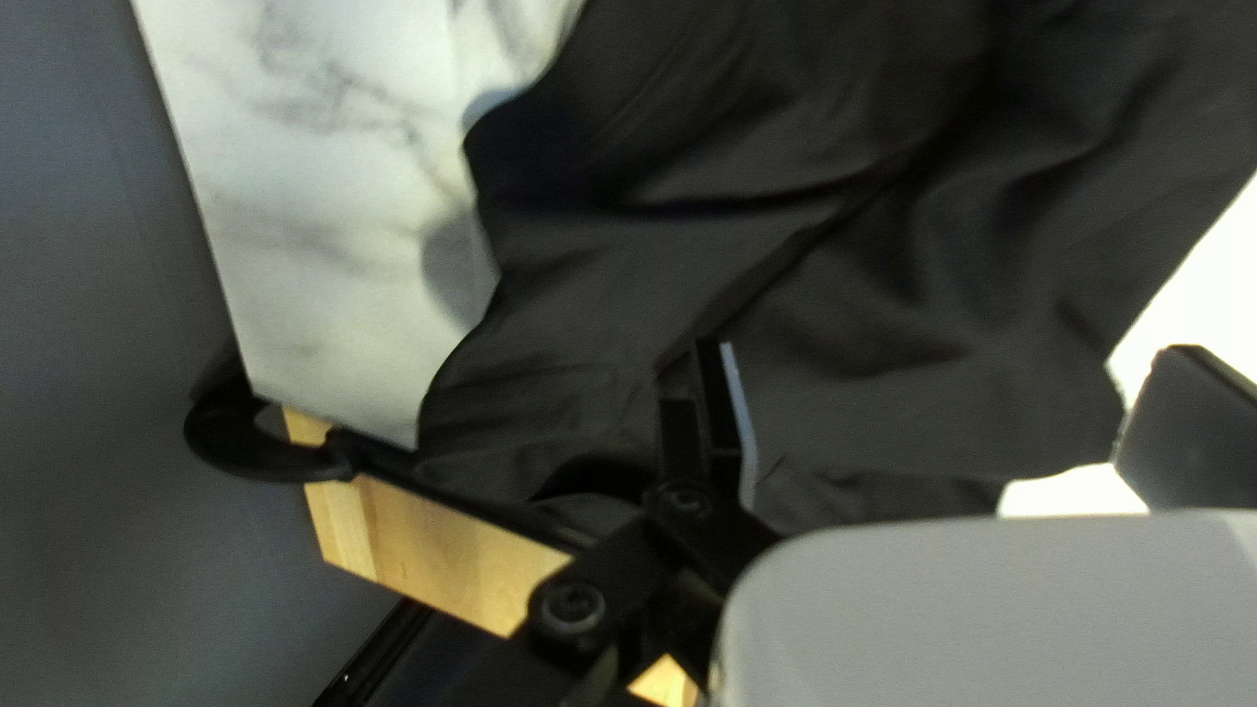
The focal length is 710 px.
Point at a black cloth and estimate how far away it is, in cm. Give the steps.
Pixel: (897, 187)
Opposite edges: (501, 266), (1175, 266)
Size in the image = 1175 - 501 = 674 px
Actual size ≈ 20.3 cm
Distance from the camera = focal length × actual size / size in the image = 710 × 20.3 / 674 = 21.4 cm
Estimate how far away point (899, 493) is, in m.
0.263
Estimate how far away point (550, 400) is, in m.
0.262
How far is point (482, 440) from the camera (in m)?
0.254
